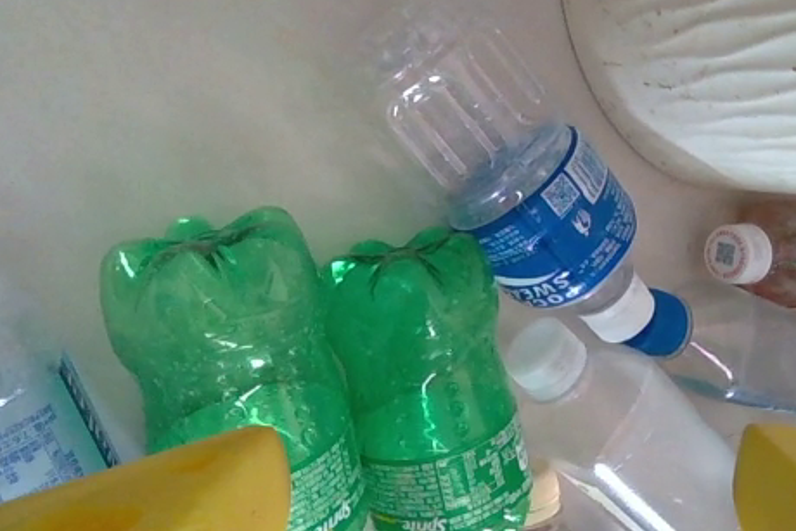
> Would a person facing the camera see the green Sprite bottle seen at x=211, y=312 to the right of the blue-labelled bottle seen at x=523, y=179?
yes
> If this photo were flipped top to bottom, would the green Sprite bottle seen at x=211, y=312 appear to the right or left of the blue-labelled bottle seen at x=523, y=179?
left
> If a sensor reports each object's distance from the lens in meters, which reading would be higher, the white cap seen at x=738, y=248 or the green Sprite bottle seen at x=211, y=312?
the white cap
